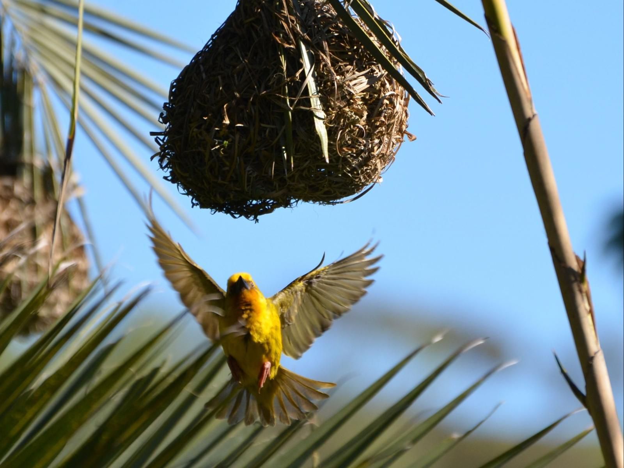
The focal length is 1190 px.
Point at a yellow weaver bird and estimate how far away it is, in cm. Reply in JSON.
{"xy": [265, 327], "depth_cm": 102.2}
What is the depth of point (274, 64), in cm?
88.3
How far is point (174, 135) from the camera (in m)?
0.909
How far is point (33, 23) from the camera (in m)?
1.113
